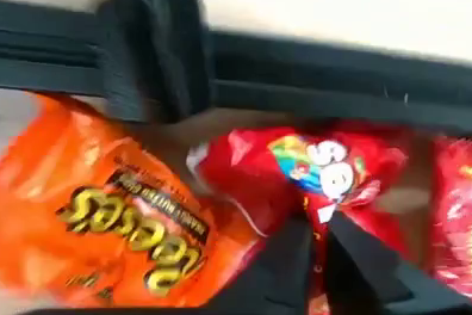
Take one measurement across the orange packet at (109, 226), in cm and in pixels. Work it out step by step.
Real span ≈ 4.2 cm
Endpoints: (59, 298), (157, 158)
Apparent span = sqrt((157 - 59)^2 + (298 - 158)^2) = 171 px
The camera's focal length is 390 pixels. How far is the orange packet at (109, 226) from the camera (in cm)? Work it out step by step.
Distance from the camera = focal length * real span / apparent span = 390 * 4.2 / 171 = 9.6 cm
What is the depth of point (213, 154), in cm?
10.9
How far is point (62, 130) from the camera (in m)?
0.10
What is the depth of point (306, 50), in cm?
10.7
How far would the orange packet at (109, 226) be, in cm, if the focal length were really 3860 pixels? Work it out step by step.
Distance from the camera = focal length * real span / apparent span = 3860 * 4.2 / 171 = 94.8 cm
